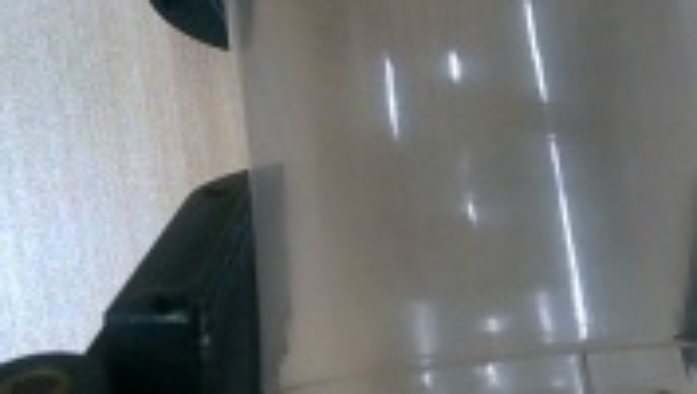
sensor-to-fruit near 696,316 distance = Not visible
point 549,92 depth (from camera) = 8 cm
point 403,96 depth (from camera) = 8 cm
